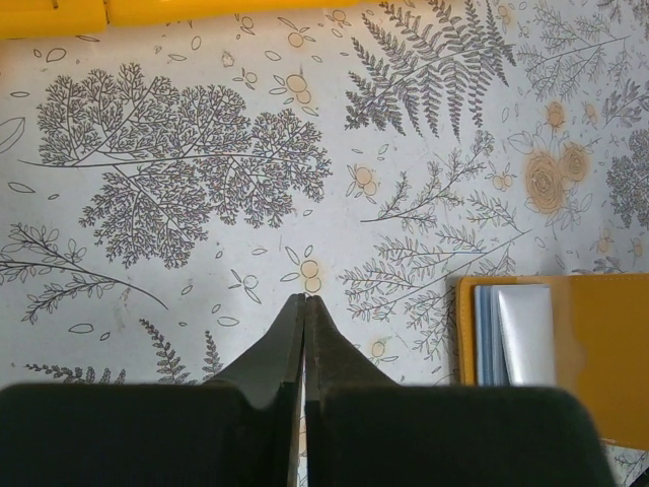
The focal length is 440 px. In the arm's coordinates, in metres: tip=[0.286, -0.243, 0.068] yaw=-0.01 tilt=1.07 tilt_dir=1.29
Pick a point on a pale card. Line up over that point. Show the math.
Pale card: at (525, 332)
Spot straight below the gripper: (248, 303)
Offset right in the picture ≈ 0.172 m
Offset up in the picture ≈ -0.016 m
Picture right, in the arm's axes = (cos(yaw), sin(yaw)) = (cos(-0.01), sin(-0.01)) = (1.000, -0.010)
Picture up, in the arm's axes = (-sin(yaw), cos(yaw)) = (0.010, 1.000)
Move = offset right × picture right + offset up × picture up = 0.172 × (1.000, -0.010) + (-0.016) × (0.010, 1.000) = (0.172, -0.018) m
Target = tip + move = (0.286, -0.243) + (0.172, -0.018) = (0.458, -0.261) m
Length of the move = √(0.172² + (-0.018)²) = 0.173 m
Lined up before moving (within 0.02 m)? 0.173 ≥ 0.02, so no
